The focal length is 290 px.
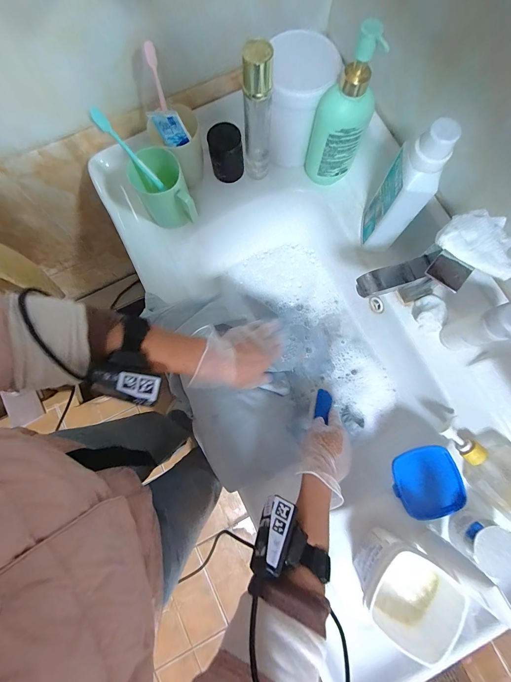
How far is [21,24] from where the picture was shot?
1.111ft

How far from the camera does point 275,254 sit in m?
0.61

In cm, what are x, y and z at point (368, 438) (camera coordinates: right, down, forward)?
(20.6, 17.7, 53.4)

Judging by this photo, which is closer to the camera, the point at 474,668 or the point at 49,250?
the point at 49,250

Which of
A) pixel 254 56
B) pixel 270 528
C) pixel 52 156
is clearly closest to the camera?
pixel 270 528

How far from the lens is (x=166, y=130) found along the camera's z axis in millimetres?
400

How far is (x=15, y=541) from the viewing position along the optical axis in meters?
0.17

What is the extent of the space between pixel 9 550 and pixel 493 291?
0.59m

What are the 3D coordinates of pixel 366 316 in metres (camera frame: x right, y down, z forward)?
(0.218, -0.049, 0.580)

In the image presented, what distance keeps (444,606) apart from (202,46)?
0.84m

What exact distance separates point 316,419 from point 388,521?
174 mm

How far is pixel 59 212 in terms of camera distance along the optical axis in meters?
0.60

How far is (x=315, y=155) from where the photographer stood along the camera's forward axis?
48.2 cm

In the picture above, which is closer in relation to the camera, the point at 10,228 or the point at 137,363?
the point at 137,363

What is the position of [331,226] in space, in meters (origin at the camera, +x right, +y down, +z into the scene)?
(0.152, -0.229, 0.588)

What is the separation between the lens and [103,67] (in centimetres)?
41.7

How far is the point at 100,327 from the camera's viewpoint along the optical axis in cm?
29.7

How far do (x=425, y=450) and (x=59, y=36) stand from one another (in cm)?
74.2

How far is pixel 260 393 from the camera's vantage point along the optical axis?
19.95 inches

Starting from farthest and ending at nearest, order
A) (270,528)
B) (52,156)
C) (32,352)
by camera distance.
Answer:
(52,156) → (270,528) → (32,352)

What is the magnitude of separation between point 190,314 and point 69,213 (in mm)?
401

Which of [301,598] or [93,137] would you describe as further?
[93,137]

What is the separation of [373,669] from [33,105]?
2.942ft
